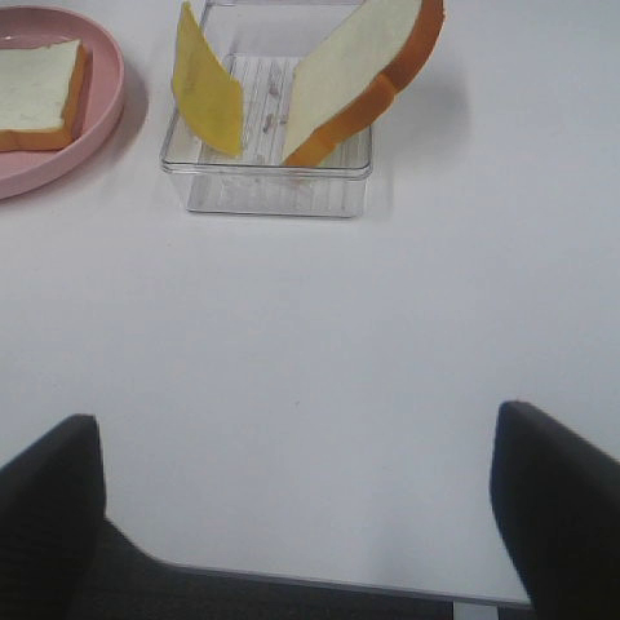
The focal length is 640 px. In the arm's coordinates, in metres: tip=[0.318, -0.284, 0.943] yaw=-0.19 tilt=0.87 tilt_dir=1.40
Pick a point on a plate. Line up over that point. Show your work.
Plate: at (5, 180)
Spot straight below the gripper: (287, 572)
Gap right in the image ≈ -0.185 m
Gap up in the image ≈ 0.240 m
Image right, in the arm's axes = (cos(yaw), sin(yaw)) = (cos(-0.19), sin(-0.19)) = (0.982, -0.189)
Image up, in the arm's axes = (-sin(yaw), cos(yaw)) = (0.189, 0.982)
Move = gap right × image right + gap up × image up = -0.185 × (0.982, -0.189) + 0.240 × (0.189, 0.982) = (-0.136, 0.271) m
Goal = tip + move = (0.318, -0.284) + (-0.136, 0.271) = (0.182, -0.013) m
Length of the move = √((-0.136)² + 0.271²) = 0.303 m
Lined up already (within 0.02 m)? 0.303 ≥ 0.02, so no
